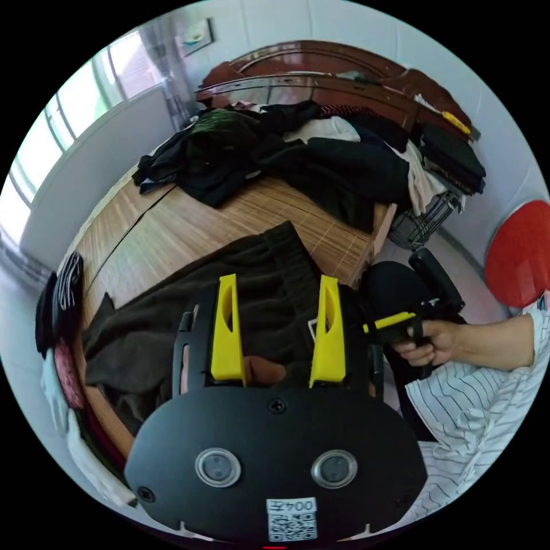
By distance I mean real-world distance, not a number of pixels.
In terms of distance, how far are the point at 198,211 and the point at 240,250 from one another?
0.928 feet

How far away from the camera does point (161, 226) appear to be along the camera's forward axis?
48.1cm

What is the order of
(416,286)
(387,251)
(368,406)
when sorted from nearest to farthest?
1. (368,406)
2. (416,286)
3. (387,251)

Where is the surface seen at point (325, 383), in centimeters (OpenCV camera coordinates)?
(2.1, 4.5, 6.0)

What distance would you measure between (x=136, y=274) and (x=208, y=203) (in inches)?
13.77

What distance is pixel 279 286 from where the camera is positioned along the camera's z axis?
0.330 m

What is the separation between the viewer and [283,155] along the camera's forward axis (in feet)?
1.309

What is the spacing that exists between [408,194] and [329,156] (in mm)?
270

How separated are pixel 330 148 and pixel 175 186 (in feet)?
2.147

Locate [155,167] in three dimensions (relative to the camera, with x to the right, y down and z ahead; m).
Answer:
(-0.559, -0.515, 0.490)

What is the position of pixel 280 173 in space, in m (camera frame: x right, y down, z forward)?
(0.007, -0.349, 0.462)

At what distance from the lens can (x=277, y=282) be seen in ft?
1.080

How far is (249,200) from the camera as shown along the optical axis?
0.477 meters

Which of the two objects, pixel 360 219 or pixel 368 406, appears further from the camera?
pixel 360 219

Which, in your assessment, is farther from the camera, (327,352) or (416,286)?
(416,286)

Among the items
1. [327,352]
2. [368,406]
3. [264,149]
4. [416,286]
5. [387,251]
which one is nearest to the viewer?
[368,406]

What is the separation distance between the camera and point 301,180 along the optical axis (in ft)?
1.473

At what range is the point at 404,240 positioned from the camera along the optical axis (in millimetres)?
1007

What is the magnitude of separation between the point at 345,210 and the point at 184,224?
0.506 metres

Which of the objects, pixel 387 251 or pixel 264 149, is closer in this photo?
pixel 264 149

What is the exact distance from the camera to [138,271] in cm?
42.3

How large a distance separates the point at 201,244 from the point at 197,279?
138 millimetres

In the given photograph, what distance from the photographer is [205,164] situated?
50.0 cm
